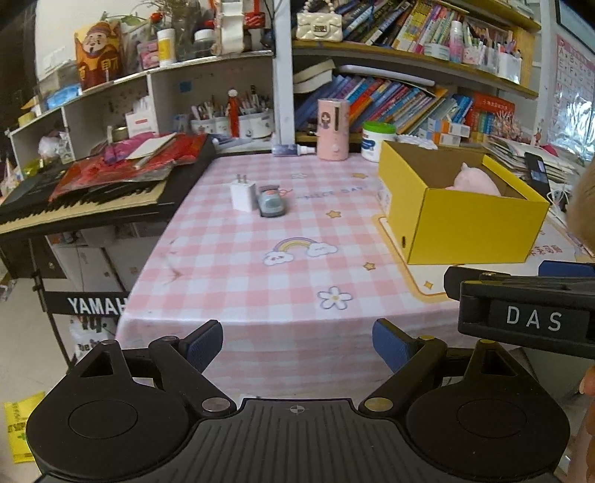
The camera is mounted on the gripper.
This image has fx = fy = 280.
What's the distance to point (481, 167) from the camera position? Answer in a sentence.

Point (481, 167) lies at roughly 480 mm from the camera.

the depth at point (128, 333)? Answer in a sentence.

The depth of point (128, 333) is 307 mm.

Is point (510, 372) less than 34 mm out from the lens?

no

